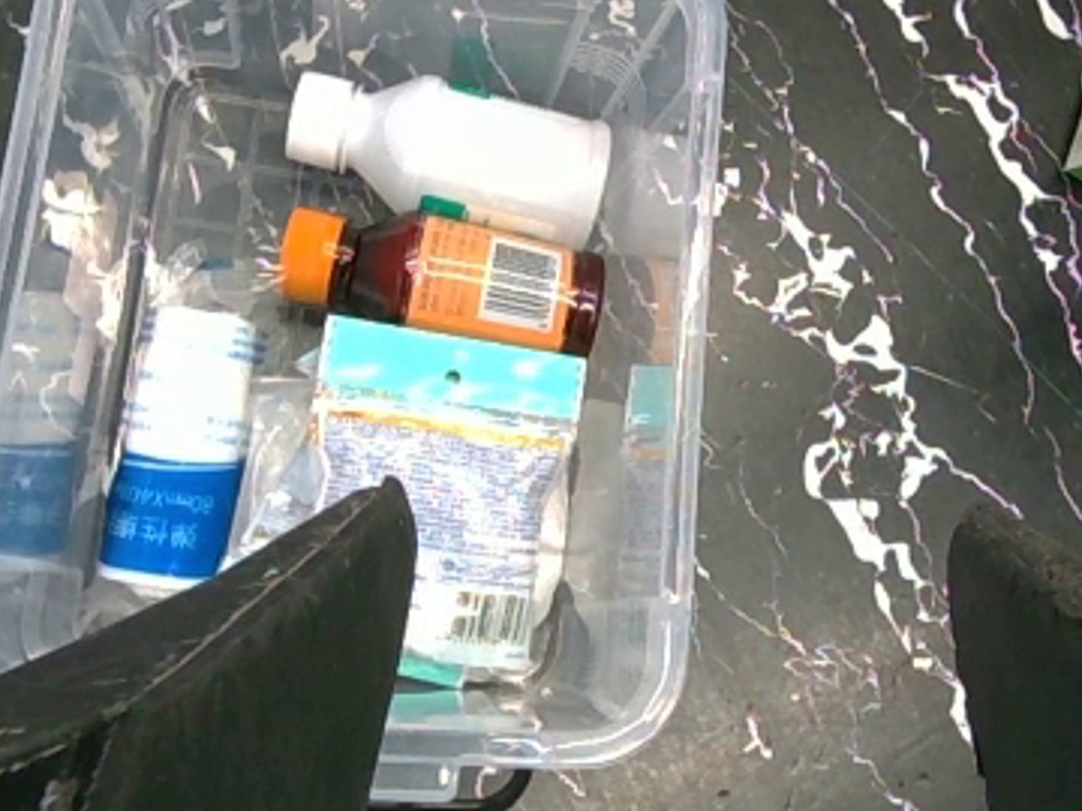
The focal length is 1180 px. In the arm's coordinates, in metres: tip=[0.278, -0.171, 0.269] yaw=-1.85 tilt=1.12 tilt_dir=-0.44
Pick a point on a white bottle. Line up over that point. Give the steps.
White bottle: pixel (455, 148)
Spot straight below the gripper: (455, 583)
Error right in the picture ≈ -0.007 m
Error up in the picture ≈ 0.134 m
Picture right, in the arm's axes = (cos(yaw), sin(yaw)) = (cos(-1.85), sin(-1.85)) = (-0.276, -0.961)
Picture up, in the arm's axes = (-sin(yaw), cos(yaw)) = (0.961, -0.276)
Move = error right · picture right + error up · picture up = -0.007 · (-0.276, -0.961) + 0.134 · (0.961, -0.276) = (0.131, -0.030) m
Goal = tip + move = (0.278, -0.171) + (0.131, -0.030) = (0.409, -0.201) m
Length of the move = √(0.131² + (-0.030)²) = 0.134 m
Lined up before the move (within 0.02 m)? 0.134 ≥ 0.02, so no
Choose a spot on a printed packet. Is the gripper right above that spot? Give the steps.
Printed packet: pixel (446, 491)
Spot straight below the gripper: (455, 583)
Error right in the picture ≈ -0.004 m
Error up in the picture ≈ 0.027 m
Picture right, in the arm's axes = (cos(yaw), sin(yaw)) = (cos(-1.85), sin(-1.85)) = (-0.276, -0.961)
Picture up, in the arm's axes = (-sin(yaw), cos(yaw)) = (0.961, -0.276)
Move = error right · picture right + error up · picture up = -0.004 · (-0.276, -0.961) + 0.027 · (0.961, -0.276) = (0.027, -0.004) m
Goal = tip + move = (0.278, -0.171) + (0.027, -0.004) = (0.305, -0.175) m
Length of the move = √(0.027² + (-0.004)²) = 0.027 m
Lined up (within 0.02 m)? 0.027 ≥ 0.02, so no
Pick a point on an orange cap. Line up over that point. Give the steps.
Orange cap: pixel (311, 256)
Spot straight below the gripper: (455, 583)
Error right in the picture ≈ -0.048 m
Error up in the picture ≈ 0.098 m
Picture right, in the arm's axes = (cos(yaw), sin(yaw)) = (cos(-1.85), sin(-1.85)) = (-0.276, -0.961)
Picture up, in the arm's axes = (-sin(yaw), cos(yaw)) = (0.961, -0.276)
Move = error right · picture right + error up · picture up = -0.048 · (-0.276, -0.961) + 0.098 · (0.961, -0.276) = (0.107, 0.019) m
Goal = tip + move = (0.278, -0.171) + (0.107, 0.019) = (0.385, -0.152) m
Length of the move = √(0.107² + 0.019²) = 0.109 m
Lined up before the move (within 0.02 m)? 0.109 ≥ 0.02, so no
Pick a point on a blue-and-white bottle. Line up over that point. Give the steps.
Blue-and-white bottle: pixel (169, 461)
Spot straight below the gripper: (455, 583)
Error right in the picture ≈ -0.081 m
Error up in the picture ≈ 0.033 m
Picture right, in the arm's axes = (cos(yaw), sin(yaw)) = (cos(-1.85), sin(-1.85)) = (-0.276, -0.961)
Picture up, in the arm's axes = (-sin(yaw), cos(yaw)) = (0.961, -0.276)
Move = error right · picture right + error up · picture up = -0.081 · (-0.276, -0.961) + 0.033 · (0.961, -0.276) = (0.054, 0.069) m
Goal = tip + move = (0.278, -0.171) + (0.054, 0.069) = (0.332, -0.102) m
Length of the move = √(0.054² + 0.069²) = 0.088 m
Lined up before the move (within 0.02 m)? 0.088 ≥ 0.02, so no
